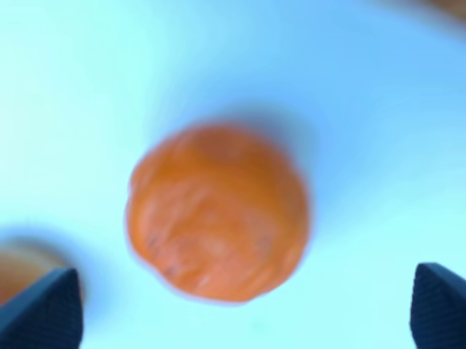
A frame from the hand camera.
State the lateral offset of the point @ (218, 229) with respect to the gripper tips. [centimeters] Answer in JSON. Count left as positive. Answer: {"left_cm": 0.7}
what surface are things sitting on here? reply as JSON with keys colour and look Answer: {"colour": "white to pale blue", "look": "plain and blurry"}
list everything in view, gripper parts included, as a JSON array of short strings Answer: ["shiny rounded orange-red object", "blurry brownish-orange object at the left edge", "blurry brown patch in the top right corner", "dark gripper tip at bottom left", "dark gripper tip at bottom right"]
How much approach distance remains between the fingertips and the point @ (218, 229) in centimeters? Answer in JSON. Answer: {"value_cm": 5.7}
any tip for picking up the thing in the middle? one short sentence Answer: Centre the jaws around it and close gently, since its rounded, shiny surface could slip.
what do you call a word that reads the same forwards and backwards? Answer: a palindrome
